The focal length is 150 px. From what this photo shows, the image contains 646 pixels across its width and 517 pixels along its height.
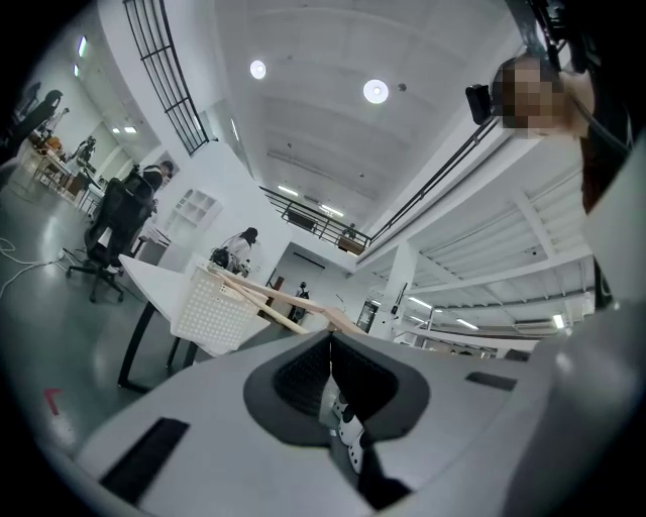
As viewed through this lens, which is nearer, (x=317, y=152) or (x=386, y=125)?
(x=386, y=125)

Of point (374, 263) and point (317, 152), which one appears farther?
point (317, 152)

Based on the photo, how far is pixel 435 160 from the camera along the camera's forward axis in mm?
2742

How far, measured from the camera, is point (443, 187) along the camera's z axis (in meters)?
1.415

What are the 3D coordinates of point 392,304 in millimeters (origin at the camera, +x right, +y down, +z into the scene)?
(841, 586, 1790)

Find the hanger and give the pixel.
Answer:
(290,301)

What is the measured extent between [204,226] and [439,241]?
4235 mm

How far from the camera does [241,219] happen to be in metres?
2.779

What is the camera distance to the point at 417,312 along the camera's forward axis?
4.405 m

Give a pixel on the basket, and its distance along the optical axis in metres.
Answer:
[214,304], 0.356 metres

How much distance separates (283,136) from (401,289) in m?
6.279

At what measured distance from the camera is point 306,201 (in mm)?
7278

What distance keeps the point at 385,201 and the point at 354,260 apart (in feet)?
8.301

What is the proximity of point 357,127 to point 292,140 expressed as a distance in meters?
2.550

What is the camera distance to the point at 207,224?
2.552m

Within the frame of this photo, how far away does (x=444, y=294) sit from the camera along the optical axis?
1.291 metres

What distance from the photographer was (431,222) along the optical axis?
1.621 meters

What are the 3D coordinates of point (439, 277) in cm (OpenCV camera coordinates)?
(221.2, 37.2, 254.7)

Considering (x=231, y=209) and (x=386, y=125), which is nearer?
(x=231, y=209)
